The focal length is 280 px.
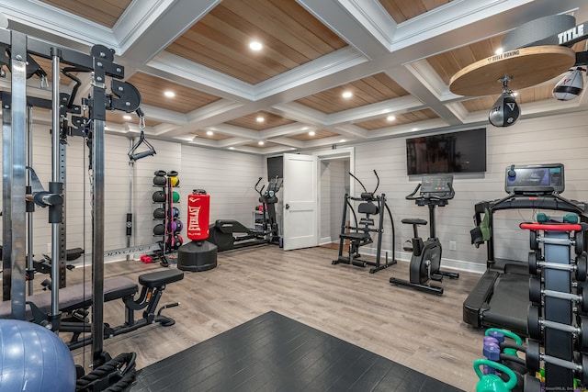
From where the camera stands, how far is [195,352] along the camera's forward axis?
2.19 m

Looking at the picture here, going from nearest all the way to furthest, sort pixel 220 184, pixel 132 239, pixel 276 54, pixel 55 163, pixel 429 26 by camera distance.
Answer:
pixel 55 163 → pixel 429 26 → pixel 276 54 → pixel 132 239 → pixel 220 184

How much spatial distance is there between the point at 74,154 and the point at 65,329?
3.84m

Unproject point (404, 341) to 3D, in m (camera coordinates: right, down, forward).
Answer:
(0.96, 1.25, 2.38)

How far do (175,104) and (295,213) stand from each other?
3395mm

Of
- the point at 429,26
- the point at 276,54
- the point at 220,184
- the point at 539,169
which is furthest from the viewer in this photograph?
the point at 220,184

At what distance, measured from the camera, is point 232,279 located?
13.5 ft

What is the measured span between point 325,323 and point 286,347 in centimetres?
58

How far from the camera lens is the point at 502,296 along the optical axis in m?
2.84

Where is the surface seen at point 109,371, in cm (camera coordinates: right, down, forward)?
(-103, 98, 154)

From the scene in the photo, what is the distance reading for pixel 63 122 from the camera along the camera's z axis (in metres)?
2.31

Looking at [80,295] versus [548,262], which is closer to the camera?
[548,262]

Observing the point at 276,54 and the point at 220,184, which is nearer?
the point at 276,54

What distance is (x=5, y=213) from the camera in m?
2.06

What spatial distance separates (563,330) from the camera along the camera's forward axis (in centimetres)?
145

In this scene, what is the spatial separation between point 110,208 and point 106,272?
1291 mm

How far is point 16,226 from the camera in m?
1.38

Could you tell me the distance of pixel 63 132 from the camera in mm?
2312

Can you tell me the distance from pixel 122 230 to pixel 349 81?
5.12m

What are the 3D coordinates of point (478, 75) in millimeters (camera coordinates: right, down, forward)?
(1168, -763, 1746)

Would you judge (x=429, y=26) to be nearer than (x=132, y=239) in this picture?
Yes

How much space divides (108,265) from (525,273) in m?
6.48

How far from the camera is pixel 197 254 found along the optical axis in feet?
14.9
